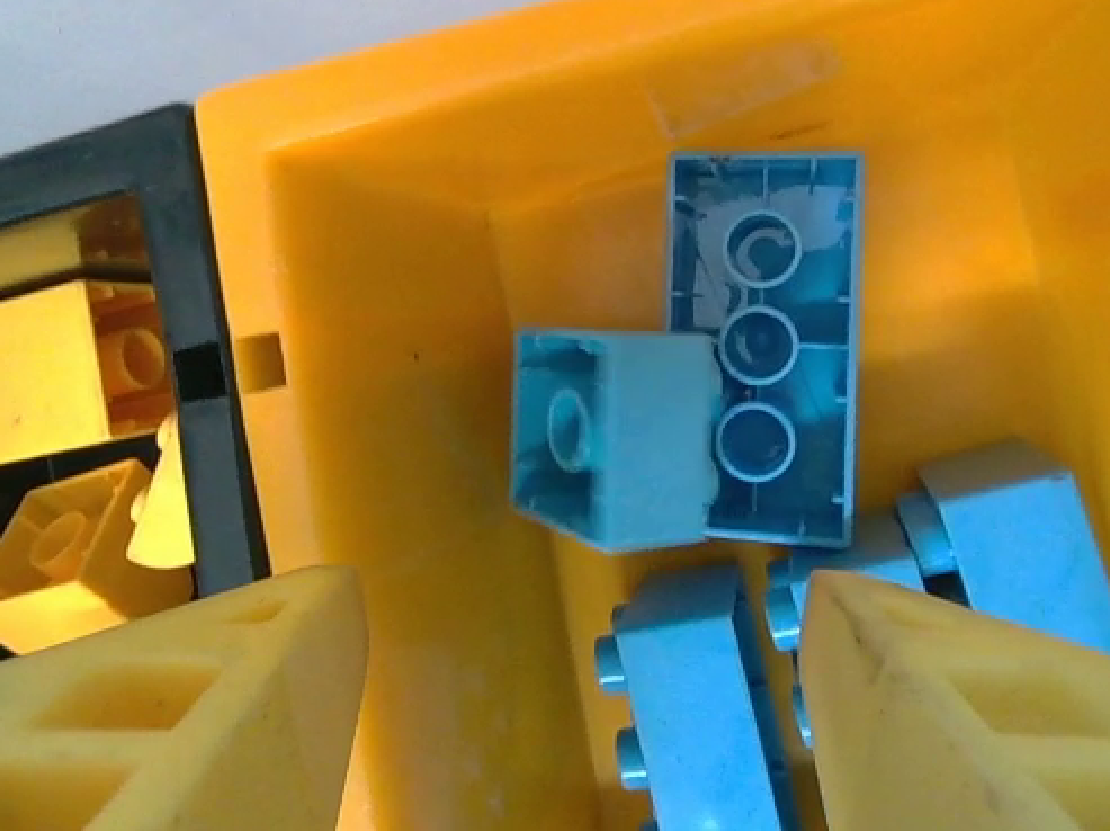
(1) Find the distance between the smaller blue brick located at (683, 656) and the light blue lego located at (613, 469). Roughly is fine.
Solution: about 33 mm
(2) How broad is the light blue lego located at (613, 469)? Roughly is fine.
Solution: about 31 mm
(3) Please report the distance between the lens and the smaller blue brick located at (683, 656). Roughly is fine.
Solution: about 139 mm
